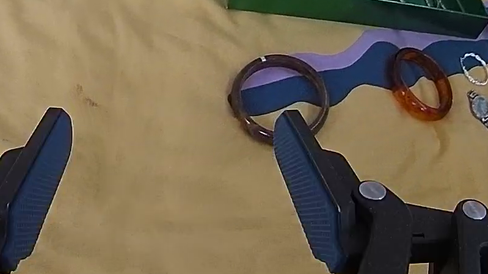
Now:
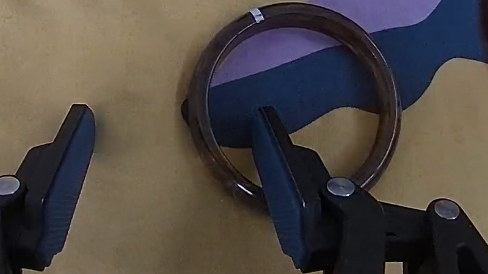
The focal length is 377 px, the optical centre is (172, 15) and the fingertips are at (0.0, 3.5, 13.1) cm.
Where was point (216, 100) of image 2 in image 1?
[244, 96]
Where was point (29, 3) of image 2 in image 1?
[153, 47]
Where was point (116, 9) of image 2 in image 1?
[197, 54]
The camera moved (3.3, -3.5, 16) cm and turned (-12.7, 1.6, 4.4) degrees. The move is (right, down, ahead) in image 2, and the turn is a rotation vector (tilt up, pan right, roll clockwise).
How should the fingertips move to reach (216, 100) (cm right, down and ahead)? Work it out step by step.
Match in image 1: (244, 96)
Lens distortion: small
Without the rotation = (244, 96) rotated by (12.7, -1.6, -4.4) degrees = (234, 6)
Shift in y = 6 − 100 = -94 px
Pixels from centre = 6 − 15 = -9 px
Depth = (focal length × move down − pixels from centre × move ahead) / shift = (377 × (-3.5) − (-9) × 16) / (-94) = (-1319.5 − (-144)) / (-94) = -1175.5 / (-94) = 12.5 cm
Right of the camera = (x − centre x) × depth / focal length = (216 − 172) × 12.5 / 377 = 1.5 cm
Down from the camera = (y − centre y) × depth / focal length = (100 − 15) × 12.5 / 377 = 2.8 cm
From the fingertips = (right, down, depth) − fingertips = (1.5, 2.8, 12.5) − (0.0, 3.5, 13.1) = (1.5, -0.7, -0.6) cm
If I closed now, would that point be between the fingertips? yes
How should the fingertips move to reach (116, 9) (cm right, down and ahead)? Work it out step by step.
Match in image 1: (197, 54)
Lens distortion: small
Without the rotation = (197, 54) rotated by (12.7, -1.6, -4.4) degrees = (186, -31)
Shift in x = 186 − 116 = 70 px
Pixels from centre = 186 − 172 = 14 px
Depth = (focal length × move right − pixels from centre × move ahead) / shift = (377 × 3.3 − 14 × 16) / 70 = (1244.1 − 224) / 70 = 1020.1 / 70 = 14.6 cm
Right of the camera = (x − centre x) × depth / focal length = (116 − 172) × 14.6 / 377 = -2.2 cm
Down from the camera = (y − centre y) × depth / focal length = (9 − 15) × 14.6 / 377 = -0.2 cm
From the fingertips = (right, down, depth) − fingertips = (-2.2, -0.2, 14.6) − (0.0, 3.5, 13.1) = (-2.2, -3.7, 1.5) cm
If I closed now, would that point be between the fingertips? no
